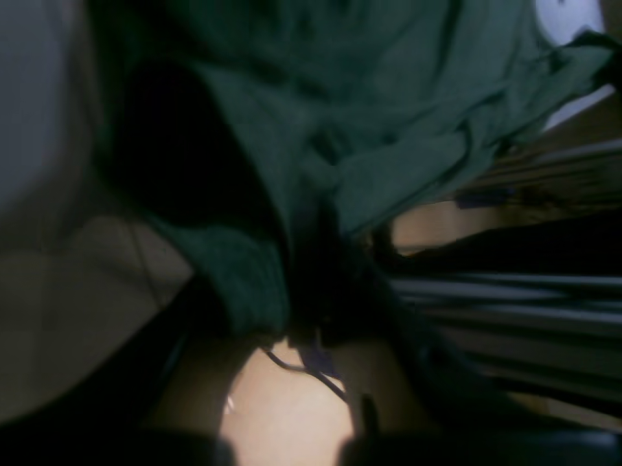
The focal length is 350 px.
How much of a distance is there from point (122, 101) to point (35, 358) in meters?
0.095

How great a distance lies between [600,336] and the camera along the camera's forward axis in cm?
21.6

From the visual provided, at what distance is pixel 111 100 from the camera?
12.9cm

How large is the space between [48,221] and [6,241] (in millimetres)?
14

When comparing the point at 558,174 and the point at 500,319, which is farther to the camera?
the point at 558,174

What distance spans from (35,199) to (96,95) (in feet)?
0.146

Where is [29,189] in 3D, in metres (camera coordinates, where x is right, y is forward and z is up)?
(-0.095, 0.115, 0.015)

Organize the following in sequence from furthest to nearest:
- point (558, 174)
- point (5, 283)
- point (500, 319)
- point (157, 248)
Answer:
point (558, 174), point (500, 319), point (157, 248), point (5, 283)

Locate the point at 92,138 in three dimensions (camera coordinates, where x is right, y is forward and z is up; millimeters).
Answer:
(-82, 128, 35)

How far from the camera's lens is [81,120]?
0.413 ft

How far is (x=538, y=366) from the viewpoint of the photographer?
0.246 metres

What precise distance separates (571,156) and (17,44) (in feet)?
3.192

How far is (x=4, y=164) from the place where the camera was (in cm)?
11.1

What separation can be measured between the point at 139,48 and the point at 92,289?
93 mm

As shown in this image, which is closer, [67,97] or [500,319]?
[67,97]

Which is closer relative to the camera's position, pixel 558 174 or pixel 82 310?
pixel 82 310

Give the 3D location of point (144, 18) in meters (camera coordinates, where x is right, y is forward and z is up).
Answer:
(-0.064, 0.133, 0.083)

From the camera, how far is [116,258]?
132mm

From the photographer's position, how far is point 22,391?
0.111 meters

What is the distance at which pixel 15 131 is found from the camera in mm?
113

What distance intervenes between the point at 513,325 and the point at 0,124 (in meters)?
0.298

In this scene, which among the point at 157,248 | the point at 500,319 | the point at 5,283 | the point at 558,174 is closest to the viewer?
the point at 5,283

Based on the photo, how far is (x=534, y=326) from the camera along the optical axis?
0.241m
